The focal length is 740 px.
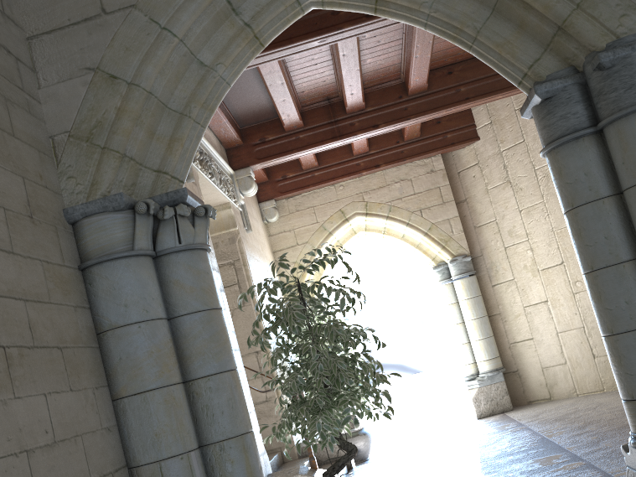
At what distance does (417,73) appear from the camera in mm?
6361

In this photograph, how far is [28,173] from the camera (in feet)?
7.81

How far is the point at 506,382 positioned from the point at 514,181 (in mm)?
2241

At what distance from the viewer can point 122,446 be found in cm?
247

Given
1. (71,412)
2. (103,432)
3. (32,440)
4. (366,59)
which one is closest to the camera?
(32,440)

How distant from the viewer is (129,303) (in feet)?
8.24

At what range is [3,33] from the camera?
252 centimetres

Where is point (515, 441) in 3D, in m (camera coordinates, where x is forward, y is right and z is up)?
(5.90, 1.60, -1.64)

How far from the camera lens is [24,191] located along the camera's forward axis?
2.31m

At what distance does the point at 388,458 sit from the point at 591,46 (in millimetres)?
5073

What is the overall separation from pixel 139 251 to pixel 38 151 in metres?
0.47

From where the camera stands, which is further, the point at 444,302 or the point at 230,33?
the point at 444,302

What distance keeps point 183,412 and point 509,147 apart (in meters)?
6.22

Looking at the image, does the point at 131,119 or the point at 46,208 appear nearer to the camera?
the point at 46,208

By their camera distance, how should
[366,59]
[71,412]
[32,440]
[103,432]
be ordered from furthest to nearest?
[366,59]
[103,432]
[71,412]
[32,440]

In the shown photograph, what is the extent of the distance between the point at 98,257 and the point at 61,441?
68cm

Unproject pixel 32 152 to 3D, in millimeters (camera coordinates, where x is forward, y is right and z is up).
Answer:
(2459, -937, 282)

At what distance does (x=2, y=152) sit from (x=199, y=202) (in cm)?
82

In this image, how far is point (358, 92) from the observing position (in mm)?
6427

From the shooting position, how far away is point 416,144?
8.32 m

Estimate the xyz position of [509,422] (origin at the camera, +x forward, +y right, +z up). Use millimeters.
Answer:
(7084, 1857, -1775)

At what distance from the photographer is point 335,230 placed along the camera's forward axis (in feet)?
27.5

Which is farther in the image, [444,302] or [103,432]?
[444,302]
